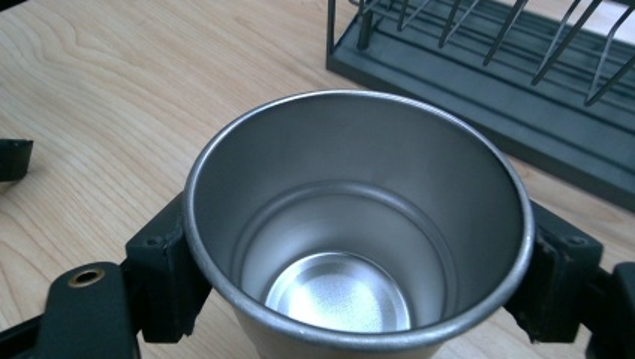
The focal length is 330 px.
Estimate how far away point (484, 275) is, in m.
0.072
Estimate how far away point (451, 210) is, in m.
0.089
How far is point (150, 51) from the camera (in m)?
0.256
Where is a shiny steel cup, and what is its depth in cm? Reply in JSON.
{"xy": [360, 220], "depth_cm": 11.6}
